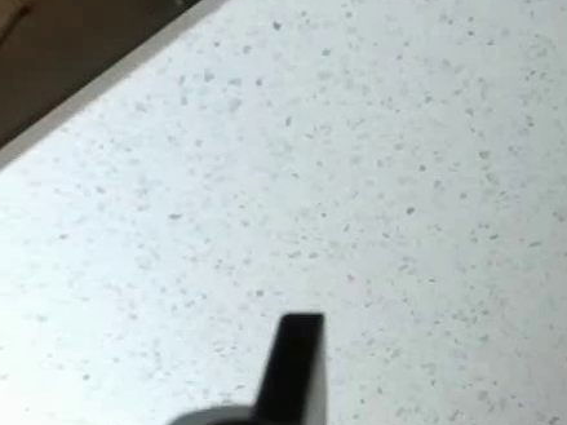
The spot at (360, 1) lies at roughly 38 cm from the camera.
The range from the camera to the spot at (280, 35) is 38 cm.
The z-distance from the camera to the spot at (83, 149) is 39 cm.
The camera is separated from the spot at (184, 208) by 40 cm.
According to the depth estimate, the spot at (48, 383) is 43 cm from the camera.
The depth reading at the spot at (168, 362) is 43 cm.
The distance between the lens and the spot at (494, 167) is 41 cm.
